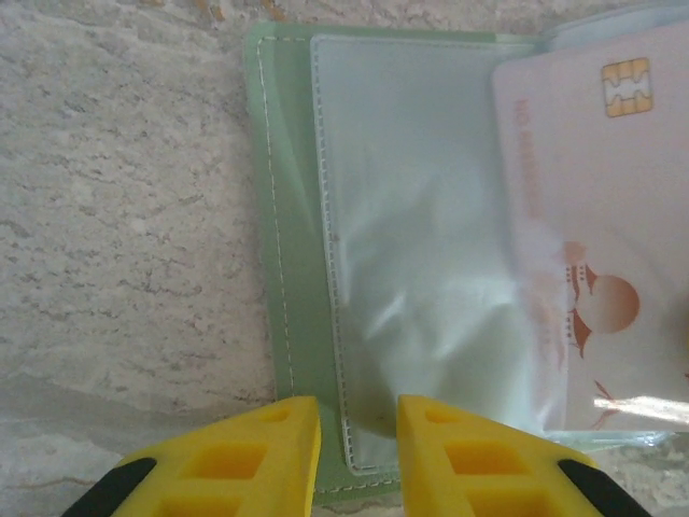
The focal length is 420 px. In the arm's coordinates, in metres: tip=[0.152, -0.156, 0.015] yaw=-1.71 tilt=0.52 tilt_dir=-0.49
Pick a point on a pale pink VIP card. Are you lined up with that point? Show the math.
Pale pink VIP card: at (594, 117)
Where the gripper would land: (353, 414)
Gap right in the picture ≈ 0.052 m
Gap up in the picture ≈ 0.067 m
Picture right, in the arm's axes = (cos(yaw), sin(yaw)) = (cos(-1.71), sin(-1.71)) = (-0.139, -0.990)
Picture up, in the arm's axes = (-sin(yaw), cos(yaw)) = (0.990, -0.139)
Move = gap right × picture right + gap up × picture up = 0.052 × (-0.139, -0.990) + 0.067 × (0.990, -0.139) = (0.059, -0.061) m
Goal = tip + move = (0.152, -0.156) + (0.059, -0.061) = (0.211, -0.217) m
Distance to move = √(0.059² + (-0.061)²) = 0.085 m
Lined up (within 0.02 m)? 0.085 ≥ 0.02, so no
